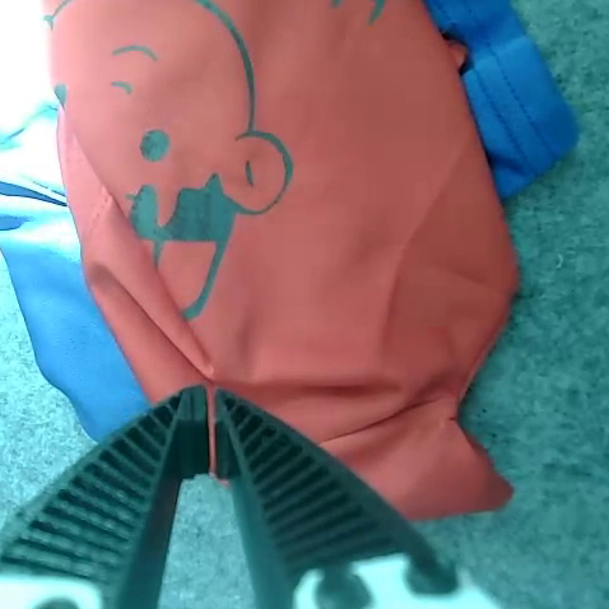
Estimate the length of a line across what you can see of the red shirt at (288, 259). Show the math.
Physical size ≈ 14.7 cm
Edge pixels: (83, 259), (516, 259)
Size in the image = 516 - 83 = 433 px
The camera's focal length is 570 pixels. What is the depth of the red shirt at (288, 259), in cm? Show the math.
Depth = focal length × physical size / size in the image = 570 × 14.7 / 433 = 19.4 cm
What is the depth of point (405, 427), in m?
0.188
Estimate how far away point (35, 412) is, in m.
0.245
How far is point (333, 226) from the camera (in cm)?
19.3
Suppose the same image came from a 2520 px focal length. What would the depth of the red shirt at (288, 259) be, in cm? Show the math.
Depth = focal length × physical size / size in the image = 2520 × 14.7 / 433 = 85.6 cm
